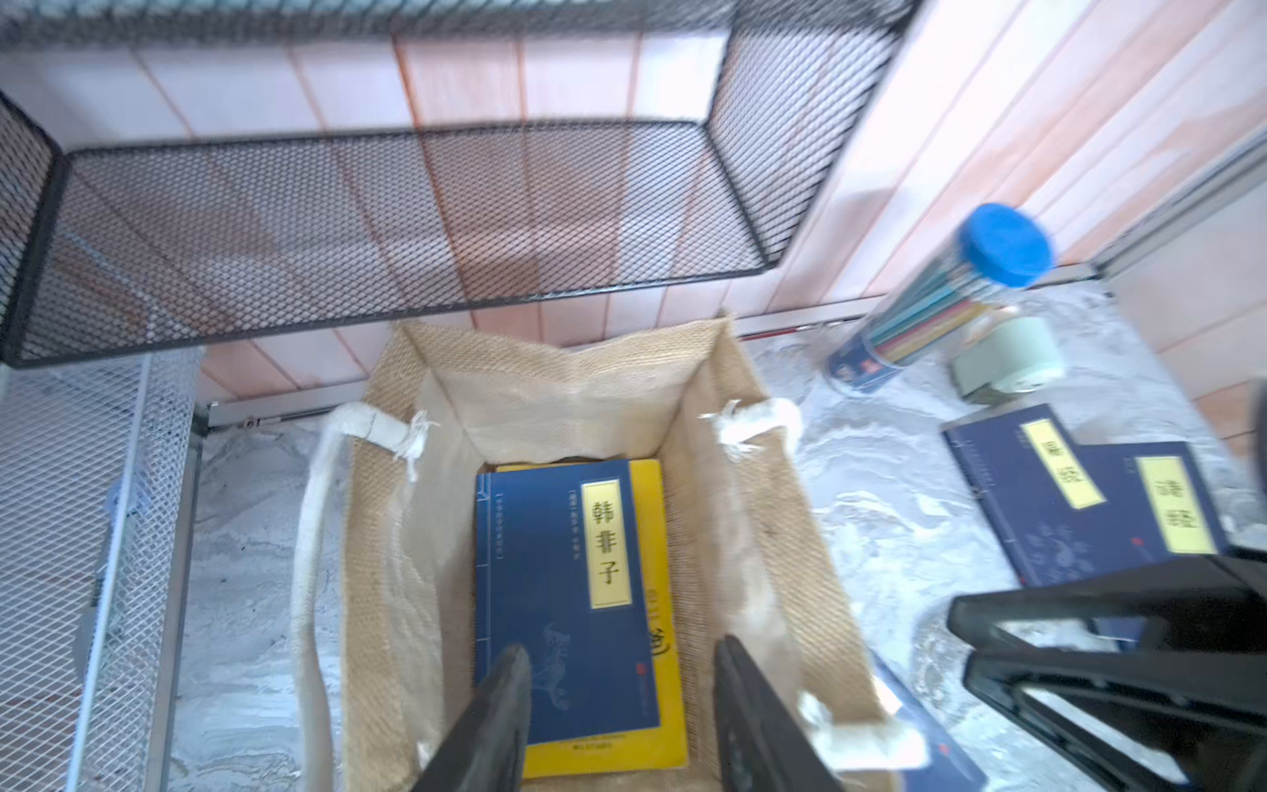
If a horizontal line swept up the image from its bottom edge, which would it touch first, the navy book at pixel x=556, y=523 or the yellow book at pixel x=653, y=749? the yellow book
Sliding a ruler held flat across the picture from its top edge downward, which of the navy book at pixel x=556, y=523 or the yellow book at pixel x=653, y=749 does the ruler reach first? the navy book
